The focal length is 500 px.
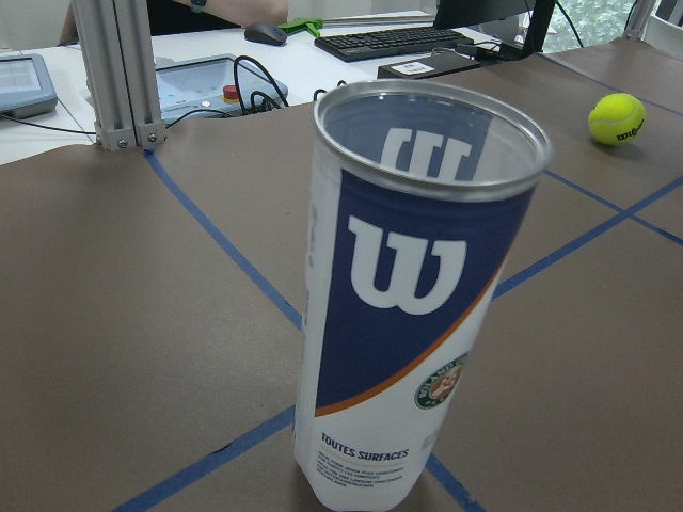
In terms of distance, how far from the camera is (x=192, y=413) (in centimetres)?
30.7

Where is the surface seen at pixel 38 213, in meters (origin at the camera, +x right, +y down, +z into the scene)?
(-0.272, -0.040, 0.444)

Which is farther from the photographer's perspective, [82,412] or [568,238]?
[568,238]

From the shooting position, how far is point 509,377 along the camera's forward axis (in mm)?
353

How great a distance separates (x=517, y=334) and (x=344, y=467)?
21.0 cm

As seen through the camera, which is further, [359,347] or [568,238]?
[568,238]

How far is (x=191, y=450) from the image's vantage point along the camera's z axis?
0.288 m

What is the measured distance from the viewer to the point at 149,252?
419 millimetres

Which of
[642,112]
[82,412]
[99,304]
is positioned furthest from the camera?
[642,112]

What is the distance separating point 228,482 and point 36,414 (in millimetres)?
126

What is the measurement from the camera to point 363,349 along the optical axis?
0.587ft

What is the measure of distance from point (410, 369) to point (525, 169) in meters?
0.081

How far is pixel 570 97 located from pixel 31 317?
821mm

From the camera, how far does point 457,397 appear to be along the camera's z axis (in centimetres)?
33.5

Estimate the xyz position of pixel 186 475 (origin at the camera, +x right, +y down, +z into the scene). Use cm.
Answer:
(-8.7, 12.1, 27.6)

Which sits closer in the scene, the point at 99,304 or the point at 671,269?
the point at 99,304

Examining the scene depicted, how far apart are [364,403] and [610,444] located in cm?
21.2

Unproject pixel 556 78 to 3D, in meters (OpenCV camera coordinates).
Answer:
(0.388, -0.324, 0.892)

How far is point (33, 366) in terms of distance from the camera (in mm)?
321

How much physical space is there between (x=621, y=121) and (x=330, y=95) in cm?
61.7

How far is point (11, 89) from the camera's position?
0.809 metres

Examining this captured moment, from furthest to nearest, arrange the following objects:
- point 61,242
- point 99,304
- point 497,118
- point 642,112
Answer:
point 642,112
point 61,242
point 99,304
point 497,118

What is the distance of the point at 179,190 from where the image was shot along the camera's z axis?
49.5 centimetres
